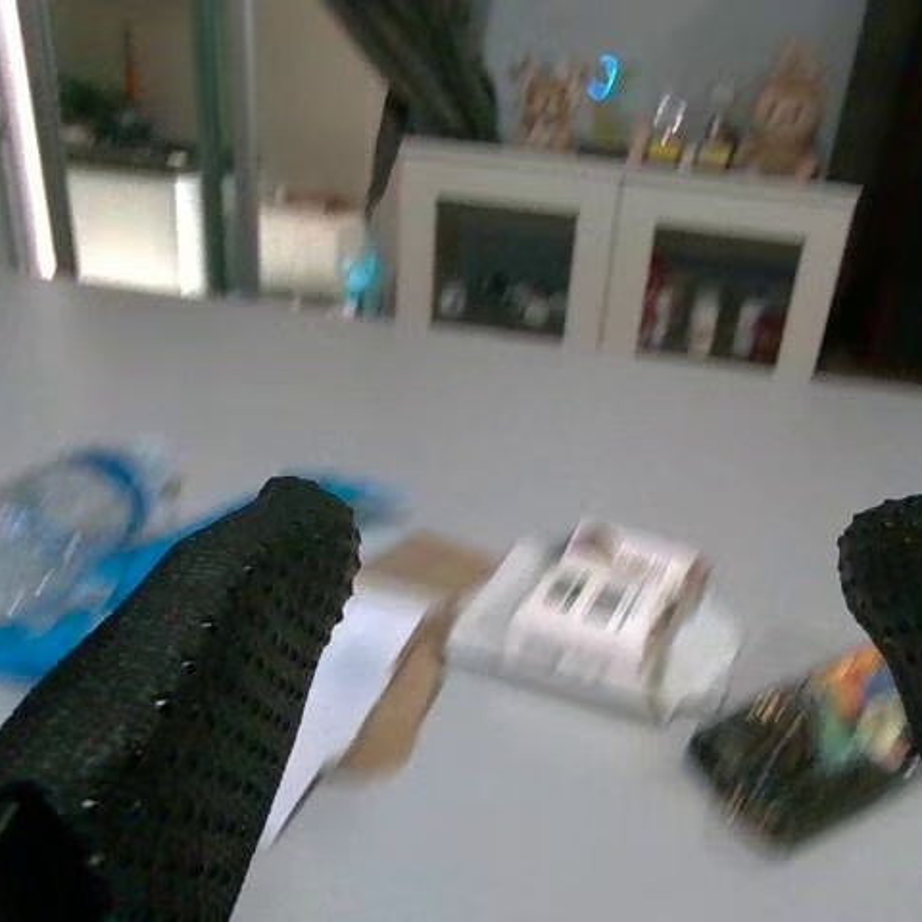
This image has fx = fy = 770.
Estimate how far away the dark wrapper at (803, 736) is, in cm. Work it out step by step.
Physical size ~ 5.0 cm
Edge pixels: (774, 684), (847, 815)
Size in the image = sqrt((847 - 774)**2 + (815 - 684)**2) = 150 px
Distance = focal length * physical size / size in the image = 770 * 5.0 / 150 = 25.7 cm
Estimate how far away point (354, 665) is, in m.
0.29
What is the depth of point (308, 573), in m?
0.09
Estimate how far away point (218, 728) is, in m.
0.07
